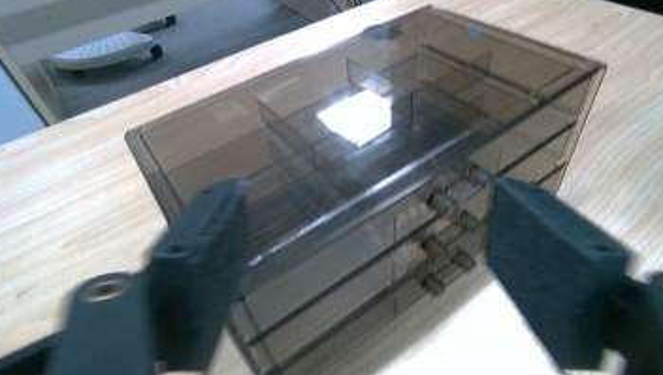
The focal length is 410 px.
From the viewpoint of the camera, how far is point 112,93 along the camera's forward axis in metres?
1.562

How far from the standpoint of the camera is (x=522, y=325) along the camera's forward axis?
23.2cm

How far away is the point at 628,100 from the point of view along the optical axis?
1.187 feet

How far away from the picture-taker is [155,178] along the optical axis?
0.193 metres

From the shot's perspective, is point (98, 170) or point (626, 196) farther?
point (98, 170)

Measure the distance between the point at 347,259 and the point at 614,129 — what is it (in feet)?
0.960

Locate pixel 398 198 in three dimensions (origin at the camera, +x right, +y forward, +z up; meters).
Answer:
(0.027, 0.169, -0.005)

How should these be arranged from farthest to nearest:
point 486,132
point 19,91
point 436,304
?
point 19,91, point 436,304, point 486,132

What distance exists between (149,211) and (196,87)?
0.179 m

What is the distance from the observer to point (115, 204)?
1.073 feet

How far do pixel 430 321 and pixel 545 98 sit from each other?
136mm

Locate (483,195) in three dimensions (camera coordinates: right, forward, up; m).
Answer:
(0.080, 0.218, -0.004)

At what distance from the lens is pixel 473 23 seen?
0.273m

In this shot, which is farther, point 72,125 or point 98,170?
point 72,125

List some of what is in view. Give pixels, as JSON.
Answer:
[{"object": "box", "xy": [370, 183]}]

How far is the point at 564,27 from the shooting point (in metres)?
0.464

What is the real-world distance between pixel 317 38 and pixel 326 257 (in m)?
0.397

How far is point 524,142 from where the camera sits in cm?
21.1
